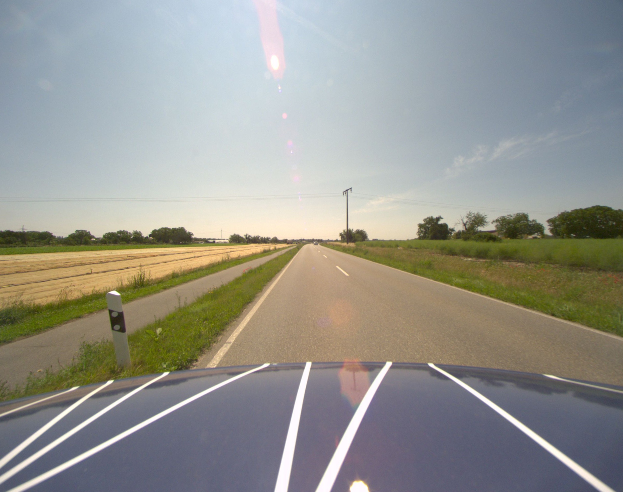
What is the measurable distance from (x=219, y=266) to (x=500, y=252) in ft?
78.8

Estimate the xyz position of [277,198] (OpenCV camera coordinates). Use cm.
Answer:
(-661, -906, 4534)

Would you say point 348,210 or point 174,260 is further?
point 348,210

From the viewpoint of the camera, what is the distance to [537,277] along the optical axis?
941 centimetres

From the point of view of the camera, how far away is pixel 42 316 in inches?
265

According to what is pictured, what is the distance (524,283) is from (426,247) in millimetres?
34791

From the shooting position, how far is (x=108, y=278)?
1670cm

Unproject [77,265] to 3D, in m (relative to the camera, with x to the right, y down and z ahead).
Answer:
(-29.81, 2.44, 29.95)

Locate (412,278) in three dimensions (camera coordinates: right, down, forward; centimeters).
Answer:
(446, 144, 1057)

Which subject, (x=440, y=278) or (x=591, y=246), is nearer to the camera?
(x=440, y=278)

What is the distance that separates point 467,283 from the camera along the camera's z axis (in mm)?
9023

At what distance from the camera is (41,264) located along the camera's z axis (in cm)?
3103

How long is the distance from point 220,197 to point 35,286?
2710cm

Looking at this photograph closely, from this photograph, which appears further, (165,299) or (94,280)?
(94,280)

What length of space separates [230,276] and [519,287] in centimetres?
1384

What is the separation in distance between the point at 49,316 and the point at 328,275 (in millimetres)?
9499

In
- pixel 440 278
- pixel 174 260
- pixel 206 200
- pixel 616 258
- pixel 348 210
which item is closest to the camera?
pixel 440 278

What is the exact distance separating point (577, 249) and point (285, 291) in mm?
19923

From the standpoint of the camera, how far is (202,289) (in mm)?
10771

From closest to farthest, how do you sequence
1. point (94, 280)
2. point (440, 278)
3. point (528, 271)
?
1. point (440, 278)
2. point (528, 271)
3. point (94, 280)

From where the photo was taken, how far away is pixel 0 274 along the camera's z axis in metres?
22.6

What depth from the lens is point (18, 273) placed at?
22.6m

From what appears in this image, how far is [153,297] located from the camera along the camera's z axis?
367 inches
